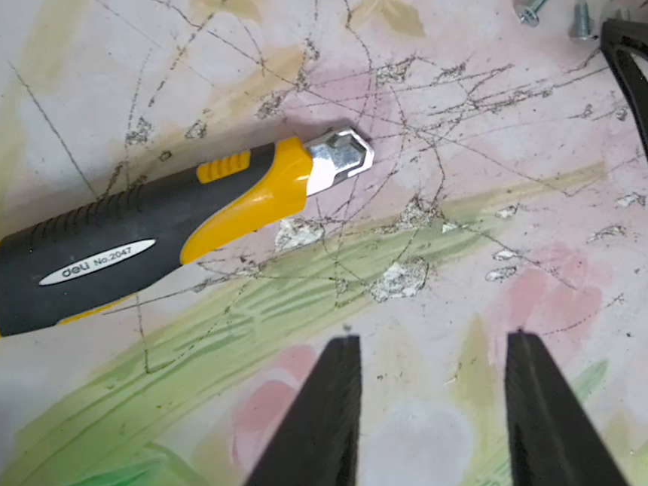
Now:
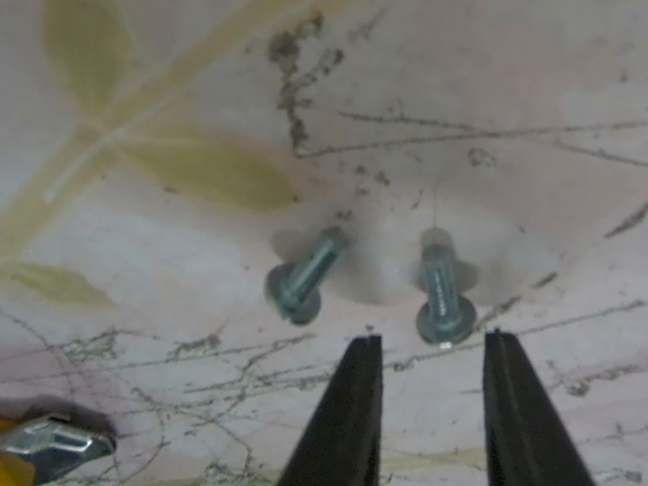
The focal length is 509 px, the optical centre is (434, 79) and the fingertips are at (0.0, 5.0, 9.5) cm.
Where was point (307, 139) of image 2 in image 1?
out of view
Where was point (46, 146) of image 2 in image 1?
out of view
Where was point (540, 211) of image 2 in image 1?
out of view
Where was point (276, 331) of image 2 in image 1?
[495, 62]
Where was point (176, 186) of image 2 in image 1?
out of view
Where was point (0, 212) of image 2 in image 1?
out of view
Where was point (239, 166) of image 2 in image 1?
out of view
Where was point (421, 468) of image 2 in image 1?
[536, 195]
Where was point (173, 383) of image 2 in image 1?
[425, 106]
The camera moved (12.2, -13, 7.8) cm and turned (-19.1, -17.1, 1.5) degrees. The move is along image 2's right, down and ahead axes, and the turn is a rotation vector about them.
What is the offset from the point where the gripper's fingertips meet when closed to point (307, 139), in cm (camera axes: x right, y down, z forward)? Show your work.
Match in image 1: out of view, so can't triangulate
Depth ≈ 8.4 cm
Right of the camera = (x - centre x) × depth / focal length = (307 - 434) × 8.4 / 509 = -2.1 cm
Down from the camera = (y - centre y) × depth / focal length = (139 - 79) × 8.4 / 509 = 1.0 cm
Offset = (right, down, depth) - fingertips = (-2.1, 1.0, 8.4) - (0.0, 5.0, 9.5) = (-2.1, -4.0, -1.1) cm
Between the fingers? no
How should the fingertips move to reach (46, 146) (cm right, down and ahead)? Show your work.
Match in image 1: out of view, so can't triangulate
Depth ≈ 8.6 cm
Right of the camera = (x - centre x) × depth / focal length = (46 - 434) × 8.6 / 509 = -6.6 cm
Down from the camera = (y - centre y) × depth / focal length = (146 - 79) × 8.6 / 509 = 1.1 cm
Offset = (right, down, depth) - fingertips = (-6.6, 1.1, 8.6) - (0.0, 5.0, 9.5) = (-6.6, -3.9, -0.9) cm
Between the fingers? no
